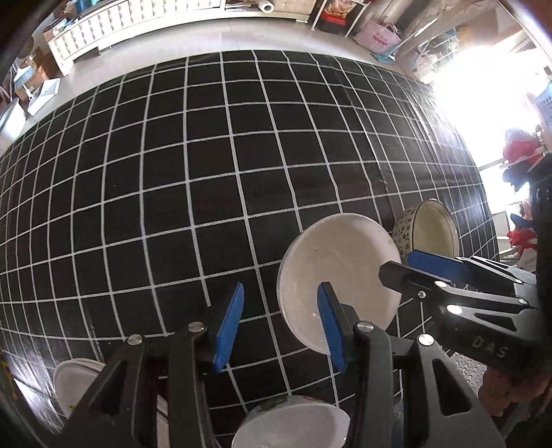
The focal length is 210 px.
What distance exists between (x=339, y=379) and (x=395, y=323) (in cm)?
10.5

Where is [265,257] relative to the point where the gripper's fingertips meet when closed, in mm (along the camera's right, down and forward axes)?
(-13, -8, 78)

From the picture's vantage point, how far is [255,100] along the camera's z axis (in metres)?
0.236

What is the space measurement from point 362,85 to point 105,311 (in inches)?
19.88

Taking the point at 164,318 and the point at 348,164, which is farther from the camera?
the point at 348,164

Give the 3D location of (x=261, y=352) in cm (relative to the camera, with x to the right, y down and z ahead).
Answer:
(-1.8, 12.4, 19.1)

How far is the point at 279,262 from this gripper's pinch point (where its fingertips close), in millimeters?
80

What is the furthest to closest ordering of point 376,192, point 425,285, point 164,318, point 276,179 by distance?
point 376,192 → point 276,179 → point 164,318 → point 425,285

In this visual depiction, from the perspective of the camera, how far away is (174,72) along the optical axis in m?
0.215

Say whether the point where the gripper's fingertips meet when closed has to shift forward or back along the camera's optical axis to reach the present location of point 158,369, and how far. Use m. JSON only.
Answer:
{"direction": "back", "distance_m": 0.072}

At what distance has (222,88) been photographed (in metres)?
0.228

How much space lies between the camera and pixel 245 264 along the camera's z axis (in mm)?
202

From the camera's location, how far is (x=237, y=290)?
10.4 cm

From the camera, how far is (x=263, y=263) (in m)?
0.207

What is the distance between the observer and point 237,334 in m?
0.189

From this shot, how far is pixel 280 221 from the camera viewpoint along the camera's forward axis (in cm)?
21.8

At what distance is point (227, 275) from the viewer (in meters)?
0.196

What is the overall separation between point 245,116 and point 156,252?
0.186 m

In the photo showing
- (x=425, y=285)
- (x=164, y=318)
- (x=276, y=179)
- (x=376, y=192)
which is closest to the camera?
(x=425, y=285)

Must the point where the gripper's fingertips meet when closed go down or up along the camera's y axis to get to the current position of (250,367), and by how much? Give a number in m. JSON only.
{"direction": "down", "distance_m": 0.108}

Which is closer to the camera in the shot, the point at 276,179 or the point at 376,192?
the point at 276,179

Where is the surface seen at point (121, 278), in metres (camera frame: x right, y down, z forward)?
(-0.161, 0.049, 0.168)

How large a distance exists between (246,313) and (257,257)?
2.25 inches

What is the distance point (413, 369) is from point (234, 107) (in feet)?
0.949

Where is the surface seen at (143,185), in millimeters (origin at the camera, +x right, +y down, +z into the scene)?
(-145, -49, 188)

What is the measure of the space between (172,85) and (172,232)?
207 millimetres
